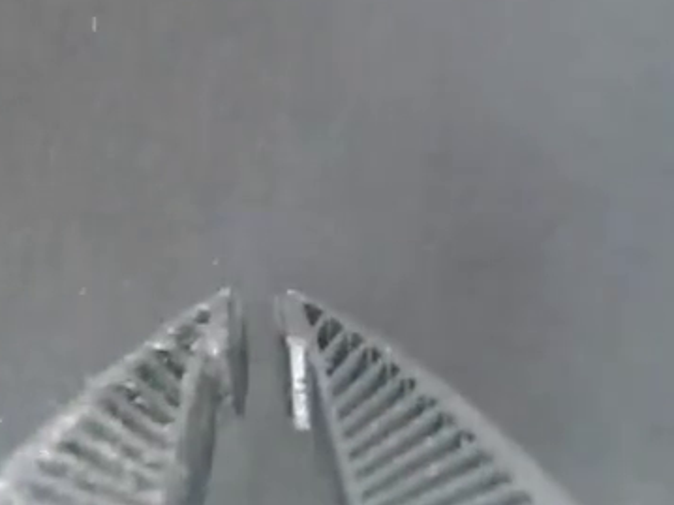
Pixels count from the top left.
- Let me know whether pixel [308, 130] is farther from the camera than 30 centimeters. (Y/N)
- N.
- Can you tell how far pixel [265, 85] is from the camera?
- 20.3 centimeters.
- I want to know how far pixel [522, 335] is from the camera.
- 21.1 centimeters.
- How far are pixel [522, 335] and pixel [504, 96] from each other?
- 6.4 centimeters.
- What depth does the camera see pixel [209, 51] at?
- 20.0 centimeters.
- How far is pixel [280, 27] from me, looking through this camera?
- 20.8 centimeters.
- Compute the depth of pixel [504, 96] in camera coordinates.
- 22.5 centimeters.
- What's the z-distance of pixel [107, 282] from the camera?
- 17.9 centimeters.
